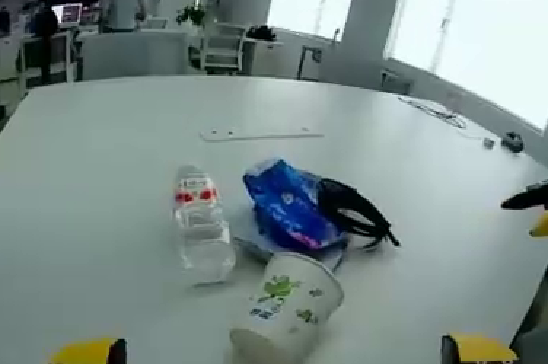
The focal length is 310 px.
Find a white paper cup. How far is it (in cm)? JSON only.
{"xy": [299, 293], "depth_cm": 22.7}
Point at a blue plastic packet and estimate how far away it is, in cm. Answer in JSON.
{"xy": [283, 191], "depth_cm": 39.2}
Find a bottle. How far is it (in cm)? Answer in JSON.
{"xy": [209, 259], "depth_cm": 28.6}
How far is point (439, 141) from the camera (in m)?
0.975
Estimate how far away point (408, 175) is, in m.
0.633
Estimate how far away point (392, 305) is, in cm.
31.1
